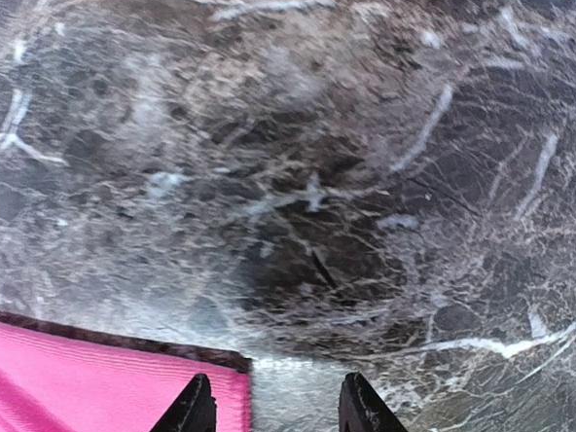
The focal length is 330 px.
Looking through the camera, the spot at pixel <524, 74> is about 10.6 cm away.
Looking through the camera, the spot at pixel <204, 186> is about 12.0 cm away.
Seen from the camera, the spot at pixel <458, 293> lies at a depth of 11.6 cm.
In this image, the depth of the spot at pixel <225, 418> is roughly 12.3 cm.
From the lens, the spot at pixel <408, 37> is about 10.9 cm away.
From the look of it, the spot at pixel <181, 62> is 11.6 cm from the camera.
